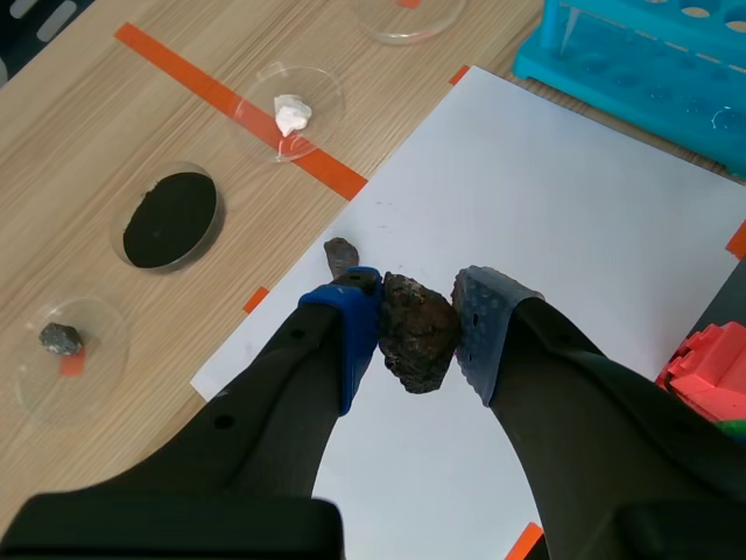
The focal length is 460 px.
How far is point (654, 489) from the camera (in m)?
0.07
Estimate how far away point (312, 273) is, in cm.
30.1
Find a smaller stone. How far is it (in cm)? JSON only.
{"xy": [340, 254], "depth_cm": 28.0}
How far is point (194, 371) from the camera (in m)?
0.30
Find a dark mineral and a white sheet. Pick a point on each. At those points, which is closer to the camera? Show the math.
Dark mineral: at (416, 336), depth ≈ 13.9 cm
White sheet: at (561, 188), depth ≈ 28.5 cm
Depths: 13.9 < 28.5
Answer: dark mineral
